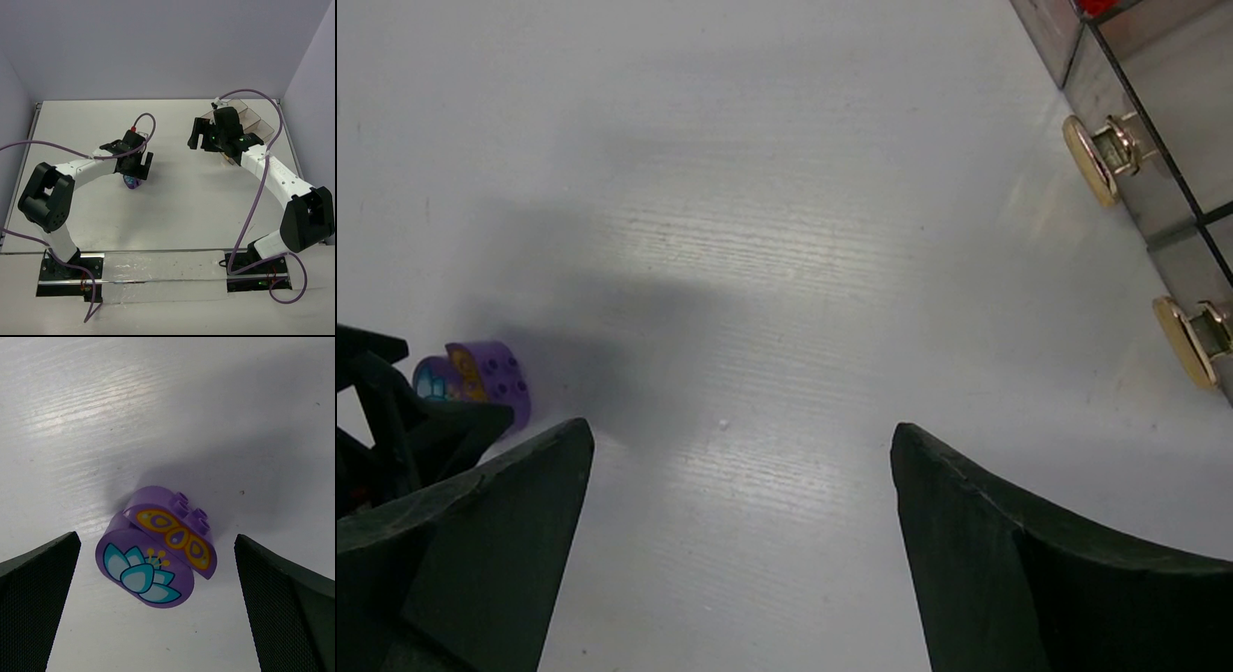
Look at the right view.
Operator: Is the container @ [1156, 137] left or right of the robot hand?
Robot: Right.
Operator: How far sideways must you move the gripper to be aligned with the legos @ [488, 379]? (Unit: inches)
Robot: Left 6 inches.
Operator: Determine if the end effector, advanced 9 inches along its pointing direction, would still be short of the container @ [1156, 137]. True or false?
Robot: False.
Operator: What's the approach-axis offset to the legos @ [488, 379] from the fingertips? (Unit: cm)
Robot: 13 centimetres.
